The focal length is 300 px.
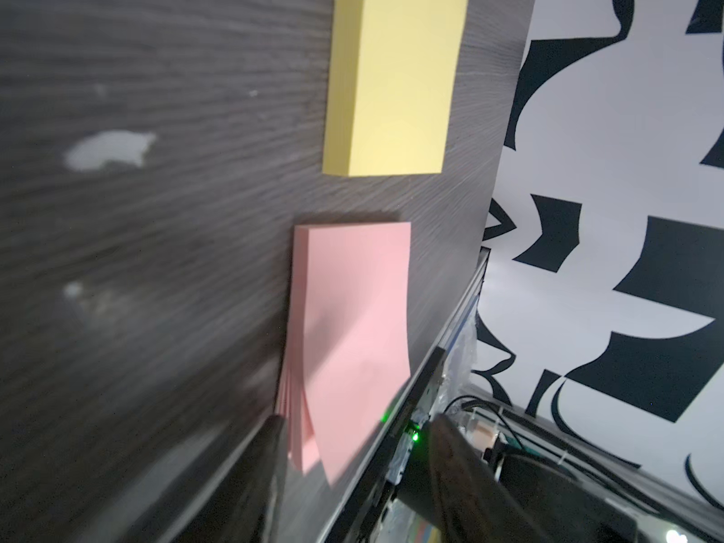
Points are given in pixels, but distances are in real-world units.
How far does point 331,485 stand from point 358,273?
0.426 feet

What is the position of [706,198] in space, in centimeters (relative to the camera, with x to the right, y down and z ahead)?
(37.3, -7.5, 33.9)

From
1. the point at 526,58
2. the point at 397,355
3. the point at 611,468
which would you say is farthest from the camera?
the point at 611,468

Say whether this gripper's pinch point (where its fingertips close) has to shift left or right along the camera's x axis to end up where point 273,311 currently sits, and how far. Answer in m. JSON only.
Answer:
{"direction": "left", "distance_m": 0.024}

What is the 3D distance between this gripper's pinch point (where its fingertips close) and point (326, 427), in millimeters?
25

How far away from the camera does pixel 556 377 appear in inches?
20.14

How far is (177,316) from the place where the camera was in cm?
6.4

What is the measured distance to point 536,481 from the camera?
0.20 metres

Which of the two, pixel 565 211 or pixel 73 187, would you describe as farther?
pixel 565 211

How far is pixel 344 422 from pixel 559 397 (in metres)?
0.53

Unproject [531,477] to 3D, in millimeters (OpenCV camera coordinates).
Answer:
(111, 126, 208)

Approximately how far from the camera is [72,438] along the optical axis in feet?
0.17

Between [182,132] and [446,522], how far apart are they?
10.6 cm

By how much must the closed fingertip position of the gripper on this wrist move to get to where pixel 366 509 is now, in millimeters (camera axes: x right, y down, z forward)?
(6, 108, 121)

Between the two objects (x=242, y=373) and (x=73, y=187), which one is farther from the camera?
(x=242, y=373)

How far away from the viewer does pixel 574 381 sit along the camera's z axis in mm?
499

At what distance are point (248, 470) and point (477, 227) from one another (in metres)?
0.34

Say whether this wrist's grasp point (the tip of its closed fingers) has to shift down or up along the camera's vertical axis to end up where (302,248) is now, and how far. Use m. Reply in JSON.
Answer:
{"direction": "up", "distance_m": 0.054}

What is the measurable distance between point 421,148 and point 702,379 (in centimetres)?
53.0

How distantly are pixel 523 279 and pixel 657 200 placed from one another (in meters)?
0.17

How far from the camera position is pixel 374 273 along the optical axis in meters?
0.13

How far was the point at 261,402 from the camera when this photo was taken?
99 mm

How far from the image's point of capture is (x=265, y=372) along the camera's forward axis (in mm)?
97

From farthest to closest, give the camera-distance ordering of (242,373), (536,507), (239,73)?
(536,507) → (242,373) → (239,73)

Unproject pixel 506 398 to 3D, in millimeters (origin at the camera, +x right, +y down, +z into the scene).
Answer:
(265, 219, 578)

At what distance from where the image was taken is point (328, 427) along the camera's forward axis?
120 millimetres

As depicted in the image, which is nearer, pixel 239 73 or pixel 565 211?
pixel 239 73
